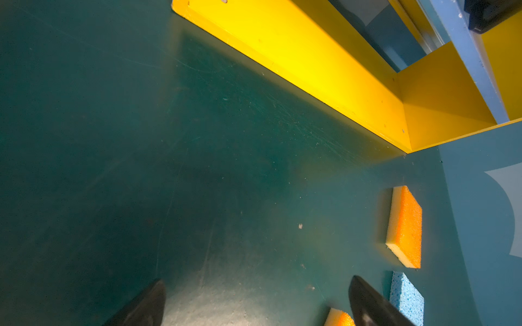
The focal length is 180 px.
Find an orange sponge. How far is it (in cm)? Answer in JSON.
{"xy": [405, 225], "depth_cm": 29.6}
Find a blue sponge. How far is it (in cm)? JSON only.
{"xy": [406, 299], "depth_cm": 26.6}
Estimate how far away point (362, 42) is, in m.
0.360
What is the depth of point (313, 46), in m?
0.267
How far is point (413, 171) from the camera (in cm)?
42.1
